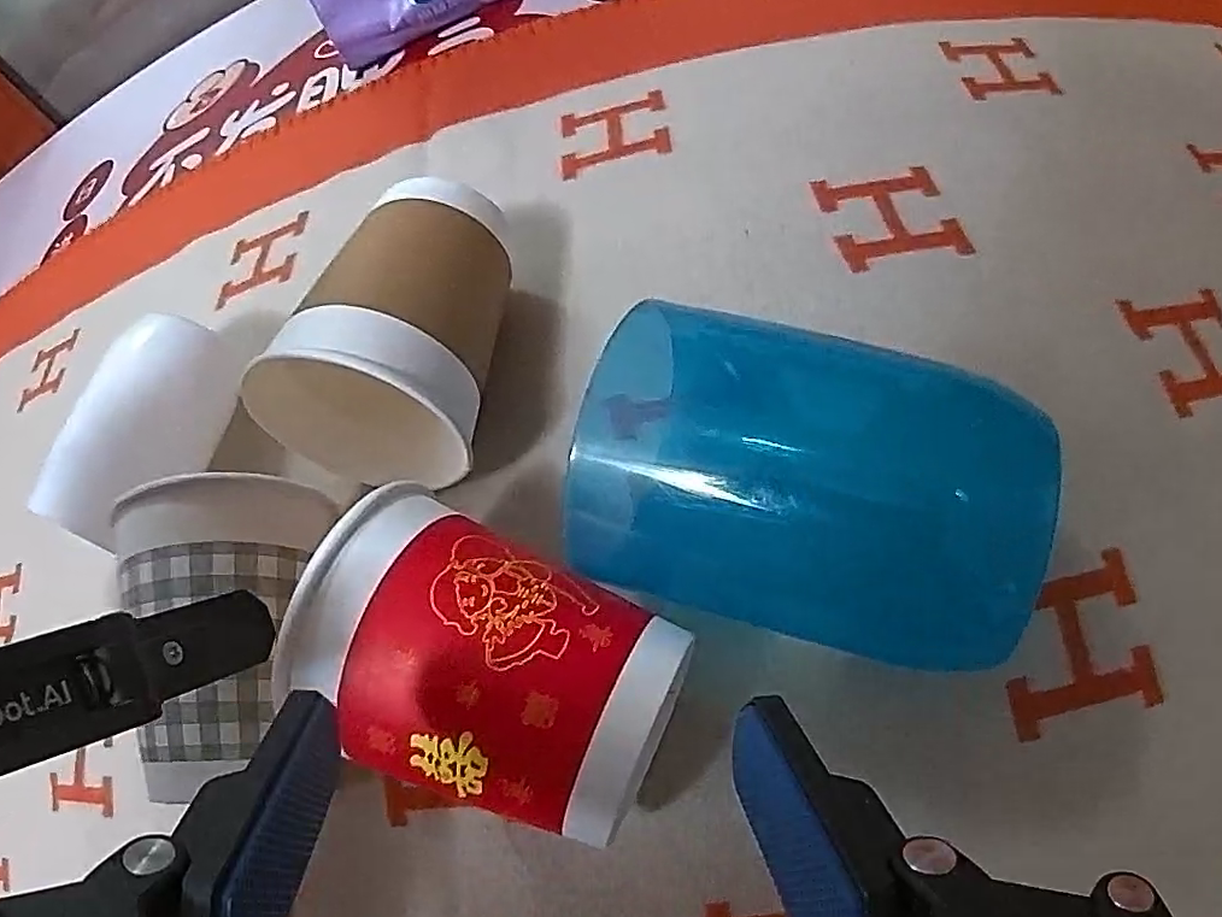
- After mirroring the image horizontally, which of the two has the smaller x coordinate, the blue plastic cup near <811, 487> or the brown paper cup near <369, 383>?
- the blue plastic cup
- From the camera's view, is it untrue that the blue plastic cup near <811, 487> is not to the left of the brown paper cup near <369, 383>?
- no
- With image rows numbered from the top starting at zero, is the row number of the brown paper cup near <369, 383> larger than that of the red cup near <483, 677>?
- no
